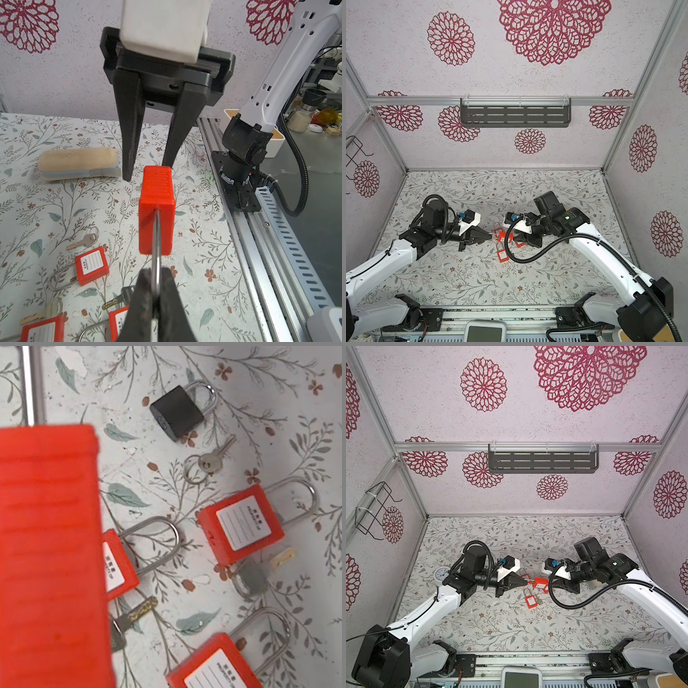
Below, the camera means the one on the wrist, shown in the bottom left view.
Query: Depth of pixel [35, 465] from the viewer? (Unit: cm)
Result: 7.1 cm
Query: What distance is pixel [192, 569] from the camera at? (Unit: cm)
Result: 32.4 cm
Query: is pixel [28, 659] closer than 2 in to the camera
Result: no
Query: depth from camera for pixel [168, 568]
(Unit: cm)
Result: 32.0 cm
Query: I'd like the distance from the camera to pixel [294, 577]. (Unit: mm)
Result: 339 mm
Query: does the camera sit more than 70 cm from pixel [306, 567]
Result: no
